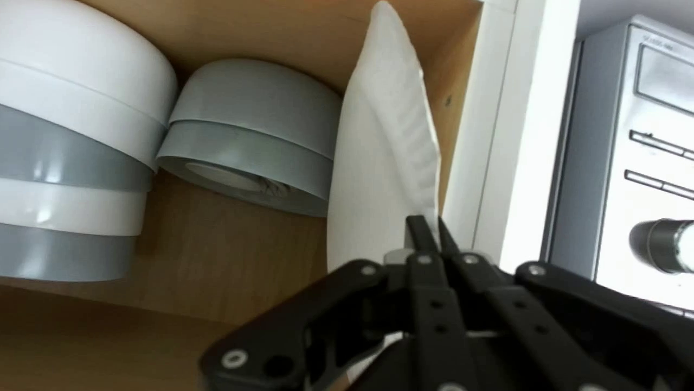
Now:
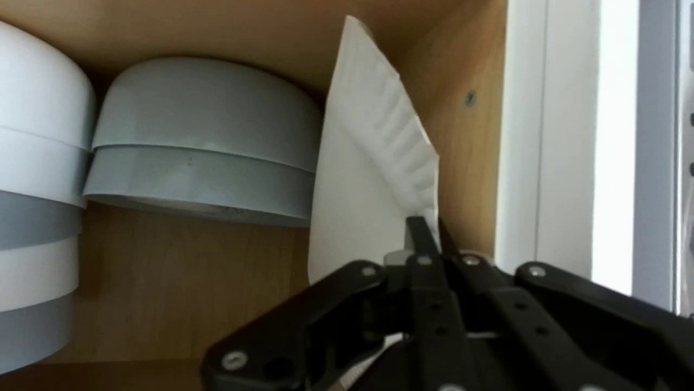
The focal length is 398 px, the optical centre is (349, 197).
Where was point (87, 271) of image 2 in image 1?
[146, 231]
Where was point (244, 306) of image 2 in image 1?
[269, 282]
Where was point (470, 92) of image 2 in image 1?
[449, 96]
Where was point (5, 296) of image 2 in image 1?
[91, 221]
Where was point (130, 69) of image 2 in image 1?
[205, 65]
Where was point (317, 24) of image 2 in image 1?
[348, 40]
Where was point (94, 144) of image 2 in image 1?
[170, 120]
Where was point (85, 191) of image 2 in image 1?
[158, 155]
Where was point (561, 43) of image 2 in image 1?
[516, 61]
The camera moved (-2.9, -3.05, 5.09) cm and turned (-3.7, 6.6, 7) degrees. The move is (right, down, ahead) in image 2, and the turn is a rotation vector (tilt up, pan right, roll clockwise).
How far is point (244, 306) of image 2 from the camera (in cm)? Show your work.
Same point in image 1: (269, 282)
Lens distortion: small
Without the rotation = (269, 282) rotated by (3.7, -6.6, -7) degrees = (231, 270)
Shift in y = 270 - 306 = -36 px
Pixels from centre = 270 - 197 = 73 px
Depth = (focal length * move down - pixels from centre * move ahead) / shift = (398 * (-3.05) - 73 * 5.09) / (-36) = (-1213.9 - 371.57) / (-36) = -1585.47 / (-36) = 44.0 cm
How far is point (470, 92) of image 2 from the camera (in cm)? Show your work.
Same point in image 1: (449, 96)
Lens distortion: small
Without the rotation = (449, 96) rotated by (3.7, -6.6, -7) degrees = (388, 62)
Shift in x = 388 - 470 = -82 px
Pixels from centre = 388 - 349 = 39 px
Depth = (focal length * move right - pixels from centre * move ahead) / shift = (398 * (-2.9) - 39 * 5.09) / (-82) = (-1154.2 - 198.51) / (-82) = -1352.71 / (-82) = 16.5 cm
